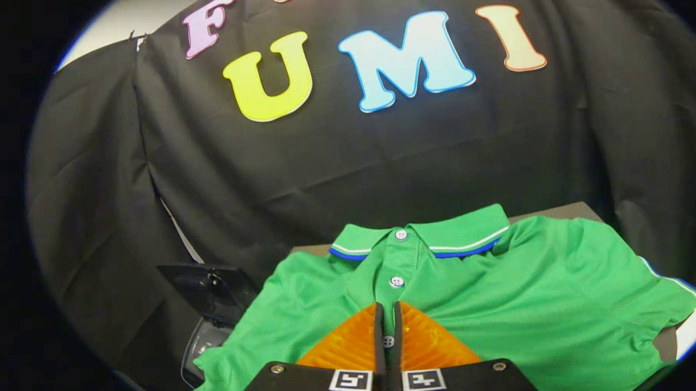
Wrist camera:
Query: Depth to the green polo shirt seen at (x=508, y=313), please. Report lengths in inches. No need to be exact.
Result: It's 5 in away.
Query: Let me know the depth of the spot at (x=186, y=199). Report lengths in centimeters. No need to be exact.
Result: Depth: 84 cm.
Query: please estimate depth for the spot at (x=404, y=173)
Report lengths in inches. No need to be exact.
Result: It's 29 in away.
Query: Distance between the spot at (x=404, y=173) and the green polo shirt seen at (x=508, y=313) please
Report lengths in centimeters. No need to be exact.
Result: 65 cm
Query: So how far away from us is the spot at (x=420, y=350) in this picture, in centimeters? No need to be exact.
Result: It's roughly 8 cm from the lens.
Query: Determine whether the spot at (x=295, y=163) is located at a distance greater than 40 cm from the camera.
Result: Yes.
